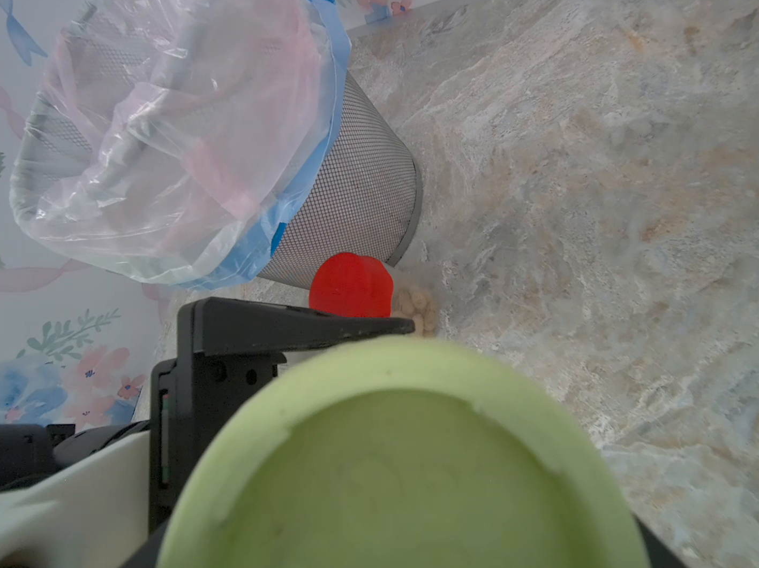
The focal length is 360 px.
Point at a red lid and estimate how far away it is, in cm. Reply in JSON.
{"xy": [352, 284], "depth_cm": 28.8}
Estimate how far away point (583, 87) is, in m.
0.367
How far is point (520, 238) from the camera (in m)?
0.361
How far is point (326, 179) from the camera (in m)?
0.297
